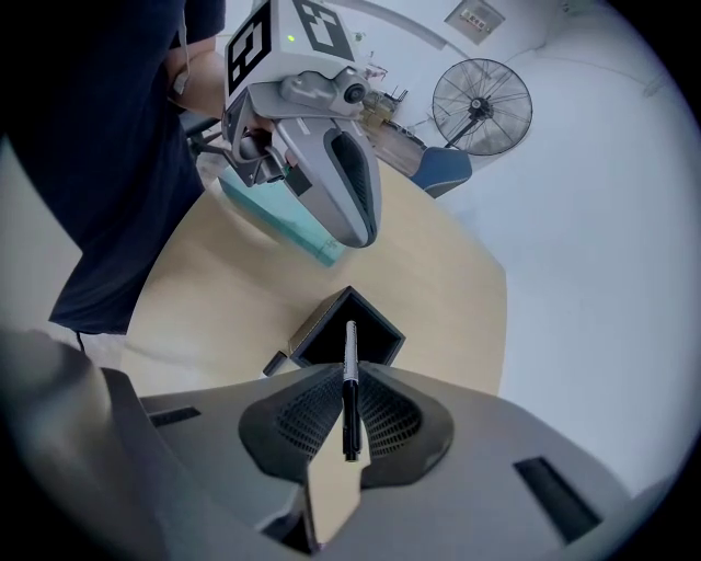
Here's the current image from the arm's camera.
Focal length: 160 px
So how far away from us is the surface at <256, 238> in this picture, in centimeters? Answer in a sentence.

From the viewpoint of this photo, the surface at <256, 238> is 24.6 centimeters away.

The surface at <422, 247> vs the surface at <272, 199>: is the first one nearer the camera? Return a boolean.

false

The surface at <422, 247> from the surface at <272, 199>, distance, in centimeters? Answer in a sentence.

A straight line from the surface at <422, 247> to the surface at <272, 199> would be 34.1 centimeters long.

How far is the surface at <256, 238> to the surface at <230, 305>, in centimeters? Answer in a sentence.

A straight line from the surface at <256, 238> to the surface at <230, 305> would be 11.3 centimeters long.

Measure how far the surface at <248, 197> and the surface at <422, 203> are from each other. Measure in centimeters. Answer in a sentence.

The Euclidean distance from the surface at <248, 197> to the surface at <422, 203> measures 43.6 centimeters.

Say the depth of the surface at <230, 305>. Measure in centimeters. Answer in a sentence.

In this image, the depth of the surface at <230, 305> is roughly 21.2 centimeters.

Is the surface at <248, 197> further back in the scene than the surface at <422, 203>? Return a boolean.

false

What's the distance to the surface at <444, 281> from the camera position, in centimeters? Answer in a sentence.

The estimated depth of the surface at <444, 281> from the camera is 39.2 centimeters.

